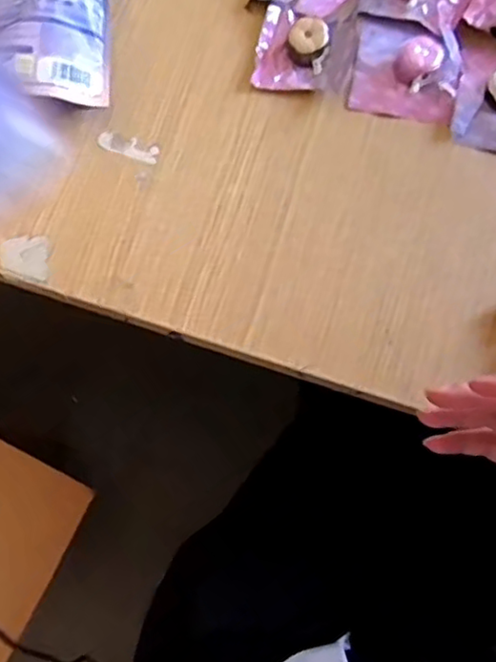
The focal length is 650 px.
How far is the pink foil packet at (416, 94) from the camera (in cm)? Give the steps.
Edges: (354, 62), (457, 78)
Actual span ≈ 8.7 cm
Apparent span = √((457 - 354)² + (78 - 62)²) = 104 px
Distance from the camera = focal length · actual span / apparent span = 650 · 8.7 / 104 = 54.4 cm
